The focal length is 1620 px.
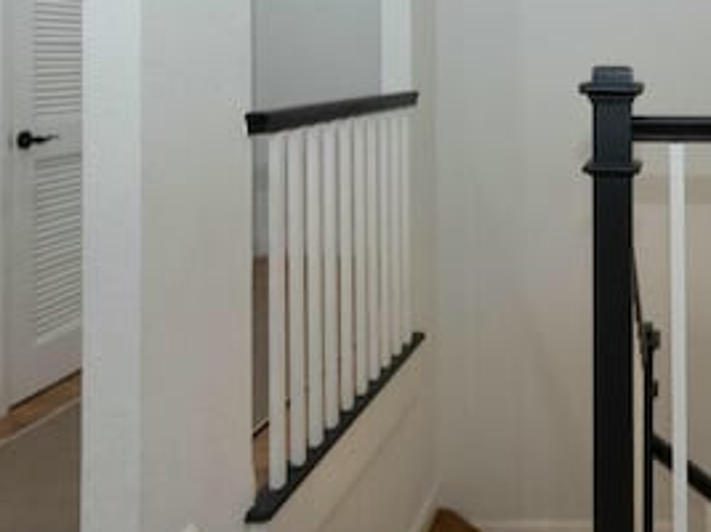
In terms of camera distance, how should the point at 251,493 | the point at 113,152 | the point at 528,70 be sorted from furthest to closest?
the point at 528,70
the point at 251,493
the point at 113,152

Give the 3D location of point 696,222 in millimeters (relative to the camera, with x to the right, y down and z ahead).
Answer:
(1389, -181, 6651)

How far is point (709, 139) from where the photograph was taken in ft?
10.4

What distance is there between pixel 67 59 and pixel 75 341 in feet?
3.49

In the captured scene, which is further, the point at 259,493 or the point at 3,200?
the point at 3,200

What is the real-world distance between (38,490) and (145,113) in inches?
62.5

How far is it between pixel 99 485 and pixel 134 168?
61cm

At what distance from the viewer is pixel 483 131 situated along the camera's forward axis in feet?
22.1

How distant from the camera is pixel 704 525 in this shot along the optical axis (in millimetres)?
6681

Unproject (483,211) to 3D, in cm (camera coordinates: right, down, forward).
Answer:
(53, -23, 677)

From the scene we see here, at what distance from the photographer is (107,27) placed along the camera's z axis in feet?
9.99

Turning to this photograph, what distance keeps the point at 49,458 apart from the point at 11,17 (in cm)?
159

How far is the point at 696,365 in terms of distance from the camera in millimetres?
6818

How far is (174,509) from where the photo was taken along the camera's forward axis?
3.31 m

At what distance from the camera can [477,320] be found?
22.4ft

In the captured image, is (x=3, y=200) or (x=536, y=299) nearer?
(x=3, y=200)

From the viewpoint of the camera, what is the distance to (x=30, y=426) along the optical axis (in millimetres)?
5127

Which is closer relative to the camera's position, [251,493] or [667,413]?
[251,493]

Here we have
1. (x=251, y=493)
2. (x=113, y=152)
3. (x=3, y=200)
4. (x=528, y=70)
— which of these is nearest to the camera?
(x=113, y=152)

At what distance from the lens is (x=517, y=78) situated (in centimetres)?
672

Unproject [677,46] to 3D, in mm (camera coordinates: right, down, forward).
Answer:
(1331, -909, 6704)

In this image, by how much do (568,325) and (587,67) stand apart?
1079mm

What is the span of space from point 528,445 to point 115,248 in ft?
13.3
